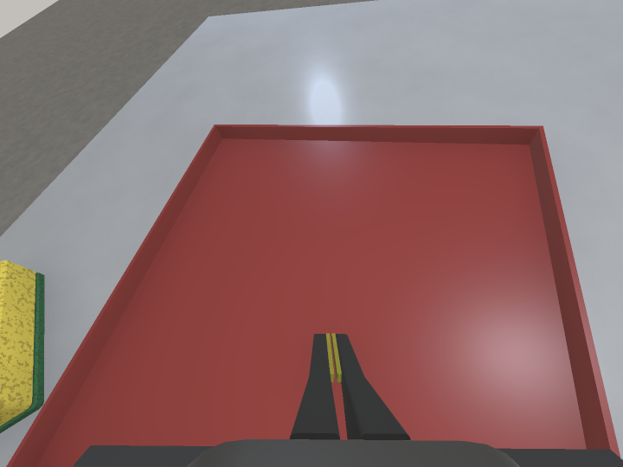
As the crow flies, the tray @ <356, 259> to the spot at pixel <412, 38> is 28 centimetres.
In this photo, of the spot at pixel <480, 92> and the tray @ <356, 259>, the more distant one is the spot at pixel <480, 92>.
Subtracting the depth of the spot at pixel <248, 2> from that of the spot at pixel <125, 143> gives -194 centimetres.
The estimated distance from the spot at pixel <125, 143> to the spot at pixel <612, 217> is 42 centimetres.
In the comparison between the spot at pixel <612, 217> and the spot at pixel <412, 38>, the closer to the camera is the spot at pixel <612, 217>.
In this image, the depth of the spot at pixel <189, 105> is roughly 32 centimetres.
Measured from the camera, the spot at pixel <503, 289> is 15 centimetres away.
